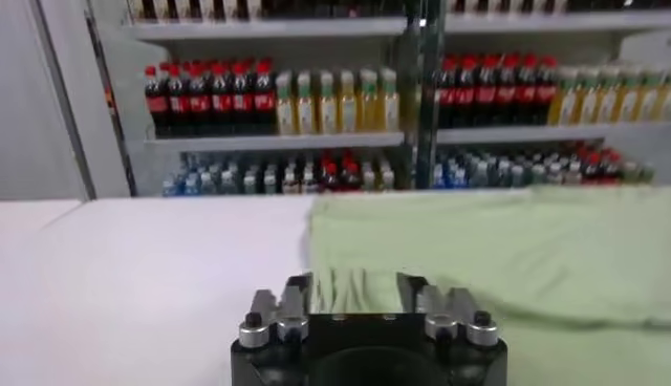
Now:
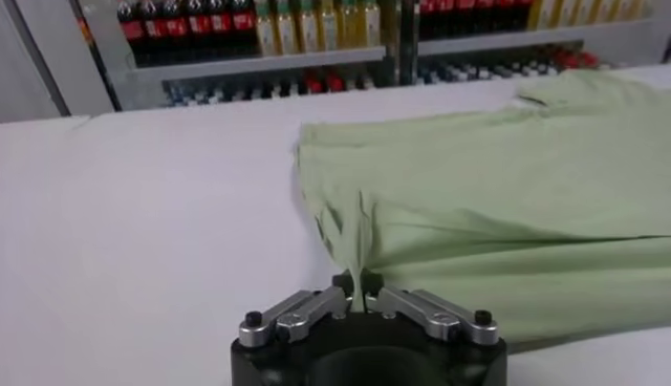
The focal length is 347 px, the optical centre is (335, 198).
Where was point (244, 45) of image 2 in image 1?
[263, 124]
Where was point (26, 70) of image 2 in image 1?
[57, 131]
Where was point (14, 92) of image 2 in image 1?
[41, 150]
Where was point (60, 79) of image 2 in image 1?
[86, 140]
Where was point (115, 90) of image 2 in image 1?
[129, 159]
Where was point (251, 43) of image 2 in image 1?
[269, 122]
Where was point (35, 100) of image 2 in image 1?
[58, 157]
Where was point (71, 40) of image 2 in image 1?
[104, 106]
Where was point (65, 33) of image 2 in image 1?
[100, 100]
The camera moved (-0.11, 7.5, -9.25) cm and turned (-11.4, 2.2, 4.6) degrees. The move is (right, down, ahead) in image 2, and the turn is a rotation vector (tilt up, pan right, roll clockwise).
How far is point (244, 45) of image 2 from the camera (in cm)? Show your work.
Same point in image 1: (263, 124)
Lens distortion: small
Without the rotation = (263, 124) rotated by (11.4, -2.2, -4.6) degrees = (235, 54)
Shift in x = 235 − 244 = -9 px, too small to triangulate
Depth ≈ 122.5 cm
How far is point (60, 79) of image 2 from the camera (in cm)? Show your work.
Same point in image 1: (86, 140)
Lens distortion: small
Without the rotation = (86, 140) rotated by (11.4, -2.2, -4.6) degrees = (45, 86)
Shift in x = 45 − 60 = -15 px
Pixels from centre = 45 − 335 = -290 px
Depth = (focal length × move right − pixels from centre × move ahead) / shift = (347 × (-0.11) − (-290) × (-9.25)) / (-15) = (-38.17 − 2682.5) / (-15) = -2720.67 / (-15) = 181.4 cm
